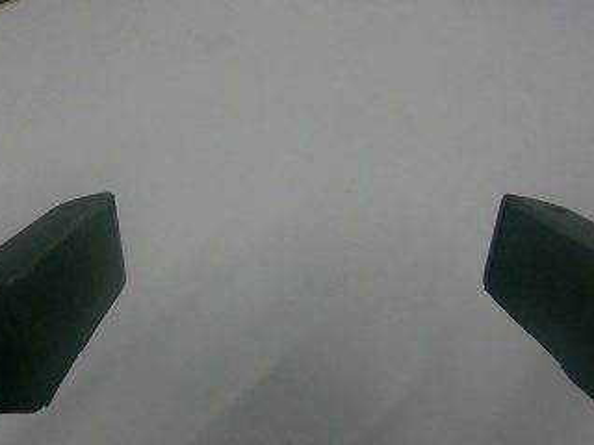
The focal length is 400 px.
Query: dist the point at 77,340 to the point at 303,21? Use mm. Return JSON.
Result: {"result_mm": 266}
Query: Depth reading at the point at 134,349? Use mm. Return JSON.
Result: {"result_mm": 137}
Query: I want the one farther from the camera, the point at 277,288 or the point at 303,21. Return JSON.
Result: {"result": "point at 303,21"}
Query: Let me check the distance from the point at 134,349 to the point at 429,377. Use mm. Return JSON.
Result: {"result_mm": 98}
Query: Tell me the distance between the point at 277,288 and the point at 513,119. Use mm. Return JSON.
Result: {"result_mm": 146}
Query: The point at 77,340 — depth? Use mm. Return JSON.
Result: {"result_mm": 77}
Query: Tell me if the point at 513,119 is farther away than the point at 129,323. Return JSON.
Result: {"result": true}
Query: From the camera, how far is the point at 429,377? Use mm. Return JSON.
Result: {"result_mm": 127}
